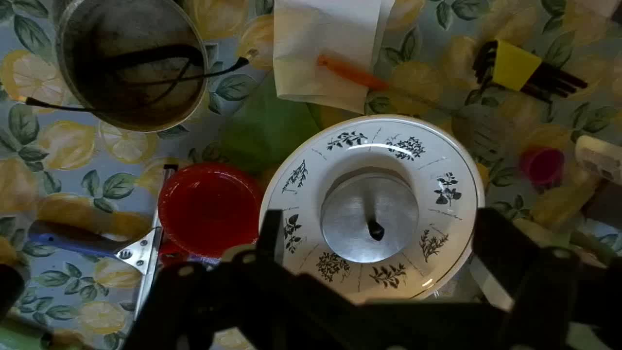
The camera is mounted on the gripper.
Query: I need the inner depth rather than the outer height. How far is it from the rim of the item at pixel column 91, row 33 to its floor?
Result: ~51 millimeters
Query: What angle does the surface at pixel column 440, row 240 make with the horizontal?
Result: ~35°
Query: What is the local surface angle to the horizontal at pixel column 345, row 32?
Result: ~2°
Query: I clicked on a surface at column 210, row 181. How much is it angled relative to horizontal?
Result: ~42°
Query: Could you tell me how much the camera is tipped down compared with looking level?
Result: ~67°
